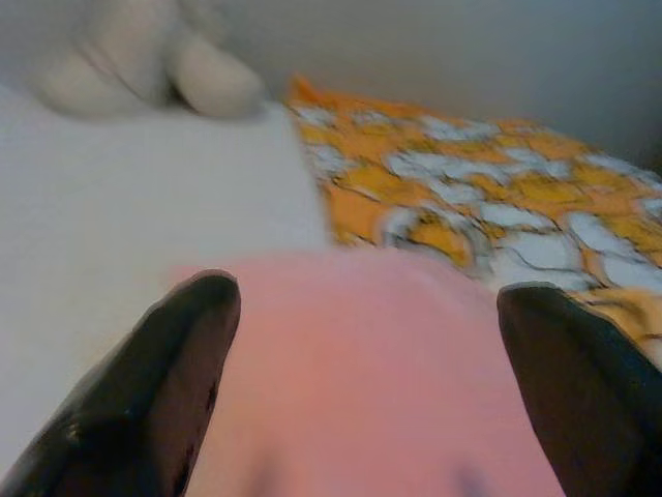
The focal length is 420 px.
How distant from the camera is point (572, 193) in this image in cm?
80.7

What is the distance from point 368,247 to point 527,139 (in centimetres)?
75.9

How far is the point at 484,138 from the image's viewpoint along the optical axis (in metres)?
1.055

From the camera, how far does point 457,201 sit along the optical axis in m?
0.703

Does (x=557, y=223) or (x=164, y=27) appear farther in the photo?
(x=164, y=27)

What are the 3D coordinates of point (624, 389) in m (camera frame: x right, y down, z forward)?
(0.044, 0.021, 0.064)

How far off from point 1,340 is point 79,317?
0.060m

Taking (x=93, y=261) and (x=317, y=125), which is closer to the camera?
(x=93, y=261)

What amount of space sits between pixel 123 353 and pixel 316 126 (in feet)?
3.152

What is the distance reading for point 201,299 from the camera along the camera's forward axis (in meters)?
0.084

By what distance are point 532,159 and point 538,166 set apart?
3.8 cm

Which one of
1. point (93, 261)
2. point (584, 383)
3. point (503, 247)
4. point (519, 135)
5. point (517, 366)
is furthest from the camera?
point (519, 135)

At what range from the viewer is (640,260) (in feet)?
1.972

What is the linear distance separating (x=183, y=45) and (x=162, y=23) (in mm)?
55

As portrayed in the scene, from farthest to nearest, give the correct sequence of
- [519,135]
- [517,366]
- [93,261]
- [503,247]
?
[519,135], [503,247], [93,261], [517,366]

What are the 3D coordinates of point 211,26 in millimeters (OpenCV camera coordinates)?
(-270, -491, 917)

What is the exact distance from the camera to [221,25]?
3.063ft

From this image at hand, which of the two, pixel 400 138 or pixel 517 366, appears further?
pixel 400 138

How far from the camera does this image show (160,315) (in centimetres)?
7.7

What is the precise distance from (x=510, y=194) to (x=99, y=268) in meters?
0.666

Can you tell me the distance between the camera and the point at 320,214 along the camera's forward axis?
625 millimetres

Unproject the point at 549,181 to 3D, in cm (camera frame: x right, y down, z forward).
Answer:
(43.1, -13.7, 84.0)

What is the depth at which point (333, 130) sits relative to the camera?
38.01 inches
